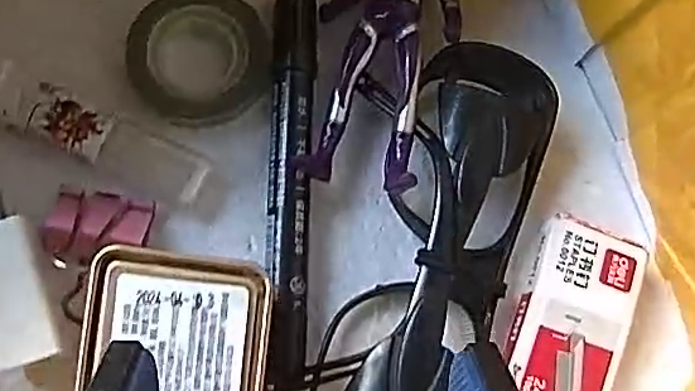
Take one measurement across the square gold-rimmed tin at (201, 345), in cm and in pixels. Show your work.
Physical span ≈ 4.2 cm
Edges: (81, 328), (267, 355)
Span in pixels = √((267 - 81)² + (355 - 328)²) = 188 px
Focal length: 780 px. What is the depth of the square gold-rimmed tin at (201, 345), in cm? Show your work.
Depth = focal length × physical span / span in pixels = 780 × 4.2 / 188 = 17.4 cm
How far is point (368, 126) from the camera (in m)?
0.252
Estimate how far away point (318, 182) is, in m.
0.248
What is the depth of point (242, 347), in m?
0.168
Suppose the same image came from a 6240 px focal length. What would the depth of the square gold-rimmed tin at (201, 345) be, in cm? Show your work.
Depth = focal length × physical span / span in pixels = 6240 × 4.2 / 188 = 139.4 cm
